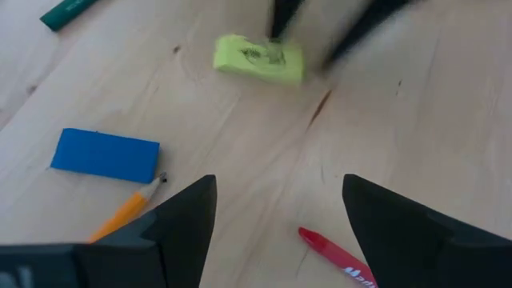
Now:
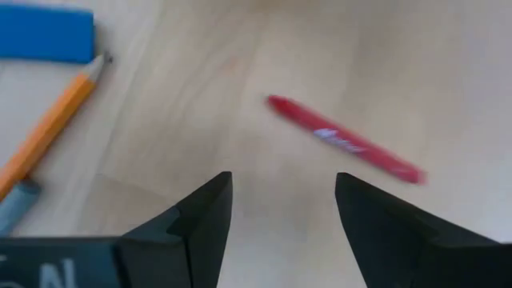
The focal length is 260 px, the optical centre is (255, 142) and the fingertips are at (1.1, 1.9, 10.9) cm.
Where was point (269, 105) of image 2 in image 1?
[299, 236]
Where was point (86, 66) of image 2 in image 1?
[142, 188]
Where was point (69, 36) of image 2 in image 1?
[137, 159]
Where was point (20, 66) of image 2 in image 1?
[92, 179]
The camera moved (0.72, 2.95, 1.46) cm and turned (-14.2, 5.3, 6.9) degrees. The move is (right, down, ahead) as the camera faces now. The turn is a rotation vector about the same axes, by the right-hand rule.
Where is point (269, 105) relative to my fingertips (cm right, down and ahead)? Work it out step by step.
Same point in image 1: (299, 236)
Lens distortion: small
Corrected for the turn = (299, 236) rotated by (14.2, -5.3, -6.9) degrees = (279, 163)
Disparity in y = 163 - 105 = 58 px
Pixels from centre = 163 - 142 = 21 px
Depth = (focal length * move down - pixels from centre * move ahead) / disparity = (260 * 2.95 - 21 * 1.46) / 58 = (767 - 30.66) / 58 = 736.34 / 58 = 12.7 cm
Right of the camera = (x - centre x) * depth / focal length = (269 - 255) * 12.7 / 260 = 0.7 cm
Down from the camera = (y - centre y) * depth / focal length = (105 - 142) * 12.7 / 260 = -1.8 cm
Offset = (right, down, depth) - fingertips = (0.7, -1.8, 12.7) - (1.1, 1.9, 10.9) = (-0.4, -3.7, 1.8) cm
Would closing now pinch that exact spot? no
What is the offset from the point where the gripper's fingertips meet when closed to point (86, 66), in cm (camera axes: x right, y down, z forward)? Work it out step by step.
Same point in image 1: (142, 188)
Lens distortion: small
Corrected for the turn = (142, 188) rotated by (14.2, -5.3, -6.9) degrees = (117, 139)
Disparity in y = 139 - 66 = 73 px
Pixels from centre = 139 - 142 = -3 px
Depth = (focal length * move down - pixels from centre * move ahead) / disparity = (260 * 2.95 - (-3) * 1.46) / 73 = (767 - (-4.38)) / 73 = 771.38 / 73 = 10.6 cm
Right of the camera = (x - centre x) * depth / focal length = (86 - 255) * 10.6 / 260 = -6.9 cm
Down from the camera = (y - centre y) * depth / focal length = (66 - 142) * 10.6 / 260 = -3.1 cm
Offset = (right, down, depth) - fingertips = (-6.9, -3.1, 10.6) - (1.1, 1.9, 10.9) = (-8.0, -5.0, -0.3) cm
Would closing now pinch that exact spot? no
